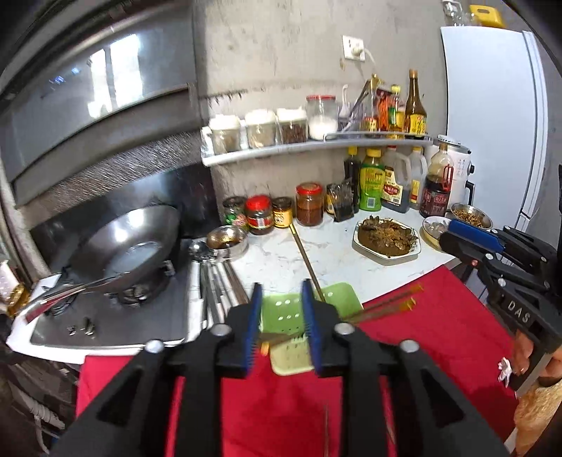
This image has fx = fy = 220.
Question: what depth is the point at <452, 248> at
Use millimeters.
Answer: roughly 133 millimeters

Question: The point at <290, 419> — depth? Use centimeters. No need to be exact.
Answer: roughly 26 centimeters

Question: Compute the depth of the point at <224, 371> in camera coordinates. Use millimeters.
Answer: roughly 63 millimeters

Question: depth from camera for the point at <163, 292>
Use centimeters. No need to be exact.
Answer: roughly 50 centimeters

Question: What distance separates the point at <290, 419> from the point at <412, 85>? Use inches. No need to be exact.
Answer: roughly 39 inches

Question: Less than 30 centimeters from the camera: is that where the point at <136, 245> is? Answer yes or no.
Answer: no

